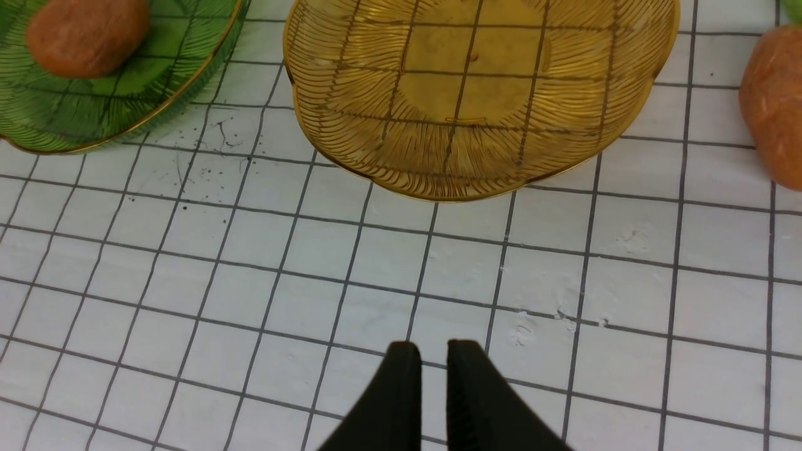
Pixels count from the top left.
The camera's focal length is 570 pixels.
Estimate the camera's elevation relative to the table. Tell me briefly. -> The lens's height over the table is 33.6 centimeters.
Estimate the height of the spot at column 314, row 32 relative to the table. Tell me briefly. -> Measured up from the table, the spot at column 314, row 32 is at 2.5 centimeters.
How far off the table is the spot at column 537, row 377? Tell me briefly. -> Measured up from the table, the spot at column 537, row 377 is at 0.0 centimeters.
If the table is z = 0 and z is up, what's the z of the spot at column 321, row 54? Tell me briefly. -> Measured up from the table, the spot at column 321, row 54 is at 1.7 centimeters.
